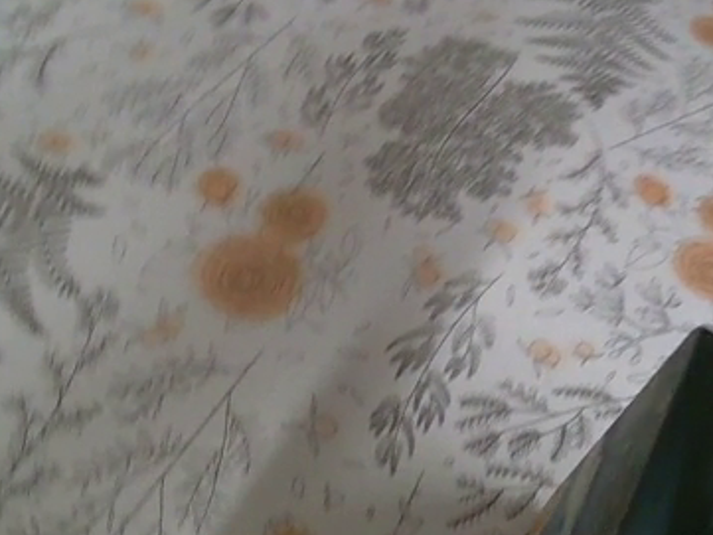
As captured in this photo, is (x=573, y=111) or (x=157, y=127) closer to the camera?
(x=157, y=127)

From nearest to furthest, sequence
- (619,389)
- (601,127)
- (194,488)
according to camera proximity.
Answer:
(194,488)
(619,389)
(601,127)

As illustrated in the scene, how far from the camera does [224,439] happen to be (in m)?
0.28

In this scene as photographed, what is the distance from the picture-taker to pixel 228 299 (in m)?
0.33

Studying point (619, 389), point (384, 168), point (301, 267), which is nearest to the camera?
point (619, 389)

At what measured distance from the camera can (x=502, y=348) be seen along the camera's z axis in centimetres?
32.3

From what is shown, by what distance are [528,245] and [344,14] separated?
0.642ft

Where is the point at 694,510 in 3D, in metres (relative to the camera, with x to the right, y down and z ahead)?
(0.067, 0.048, 0.147)

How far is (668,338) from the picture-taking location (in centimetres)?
33.5

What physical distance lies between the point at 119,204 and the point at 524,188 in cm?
19.5

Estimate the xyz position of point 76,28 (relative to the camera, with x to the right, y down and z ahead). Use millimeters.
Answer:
(-152, -130, 431)

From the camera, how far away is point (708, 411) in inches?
6.39

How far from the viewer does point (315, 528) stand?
0.27m

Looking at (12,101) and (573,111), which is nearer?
(12,101)

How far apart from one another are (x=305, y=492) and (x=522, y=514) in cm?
8.0

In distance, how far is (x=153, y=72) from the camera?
41.5cm

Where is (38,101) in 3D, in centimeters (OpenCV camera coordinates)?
(-15.7, -8.2, 39.1)

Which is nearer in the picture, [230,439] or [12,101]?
[230,439]

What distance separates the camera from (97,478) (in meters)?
0.27

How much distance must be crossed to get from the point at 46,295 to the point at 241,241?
0.08 metres

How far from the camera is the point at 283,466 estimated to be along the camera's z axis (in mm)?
280

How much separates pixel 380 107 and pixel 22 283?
0.20m

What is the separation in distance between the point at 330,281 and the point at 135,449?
0.11m
